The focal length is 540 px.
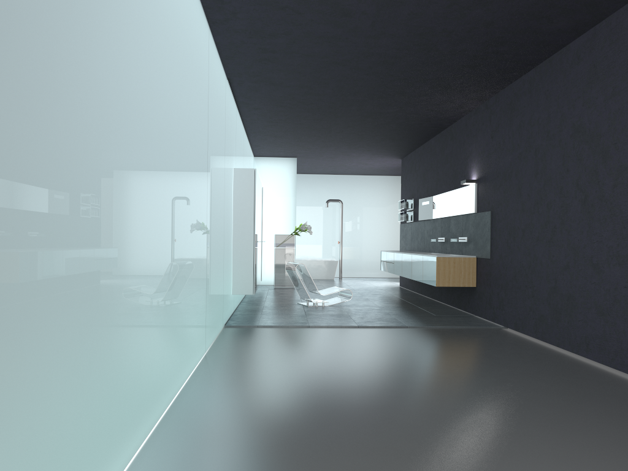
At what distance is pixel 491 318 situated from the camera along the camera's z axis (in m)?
9.09

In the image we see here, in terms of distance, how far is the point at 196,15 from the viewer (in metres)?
5.39

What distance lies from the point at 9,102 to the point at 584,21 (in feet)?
20.3

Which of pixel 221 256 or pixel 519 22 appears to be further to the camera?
pixel 221 256

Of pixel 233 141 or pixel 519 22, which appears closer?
pixel 519 22

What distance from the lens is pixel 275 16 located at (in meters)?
6.00

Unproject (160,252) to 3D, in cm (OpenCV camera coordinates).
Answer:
(-111, 4, 395)

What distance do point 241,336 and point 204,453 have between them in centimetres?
412

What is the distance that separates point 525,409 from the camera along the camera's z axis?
4353 millimetres

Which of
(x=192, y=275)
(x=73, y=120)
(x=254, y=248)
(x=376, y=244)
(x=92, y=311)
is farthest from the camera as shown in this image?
(x=376, y=244)

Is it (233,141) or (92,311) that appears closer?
(92,311)

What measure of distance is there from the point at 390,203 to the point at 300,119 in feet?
31.5

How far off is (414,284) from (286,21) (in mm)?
9438

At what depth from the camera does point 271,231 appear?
16.0 meters

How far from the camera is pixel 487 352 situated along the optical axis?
6610 millimetres

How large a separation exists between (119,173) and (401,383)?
334 centimetres

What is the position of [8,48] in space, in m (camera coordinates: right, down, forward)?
(-0.98, -0.63, 1.74)

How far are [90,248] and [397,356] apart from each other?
4496 millimetres

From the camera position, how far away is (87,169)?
2.45m

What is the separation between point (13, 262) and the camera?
179cm

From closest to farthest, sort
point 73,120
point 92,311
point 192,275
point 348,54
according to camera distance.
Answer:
point 73,120 → point 92,311 → point 192,275 → point 348,54

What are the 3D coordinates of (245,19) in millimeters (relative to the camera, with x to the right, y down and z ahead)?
(-775, -2556, 6110)

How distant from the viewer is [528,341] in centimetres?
744
